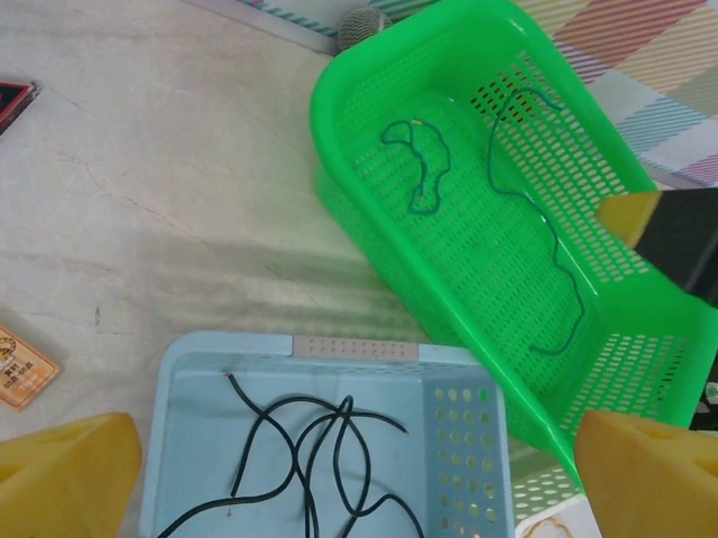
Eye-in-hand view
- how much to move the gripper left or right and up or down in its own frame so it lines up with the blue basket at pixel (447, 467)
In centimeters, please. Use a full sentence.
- The gripper should go 6.8 cm to the right and 19.5 cm down.
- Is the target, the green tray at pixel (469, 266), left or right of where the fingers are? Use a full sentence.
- For alignment with the green tray at pixel (469, 266), the direction of travel is right.
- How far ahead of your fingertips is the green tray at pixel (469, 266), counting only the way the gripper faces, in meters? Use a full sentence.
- Measured along the approach axis, the fingertips are short of the green tray at pixel (469, 266) by 0.297 m.
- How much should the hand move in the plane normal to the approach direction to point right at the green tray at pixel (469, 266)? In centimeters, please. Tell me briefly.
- Go 10.7 cm to the right and 10.2 cm down.
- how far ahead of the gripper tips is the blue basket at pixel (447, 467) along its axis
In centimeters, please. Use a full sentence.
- Along where the gripper points, the separation between its tips and the blue basket at pixel (447, 467) is 15.4 cm.
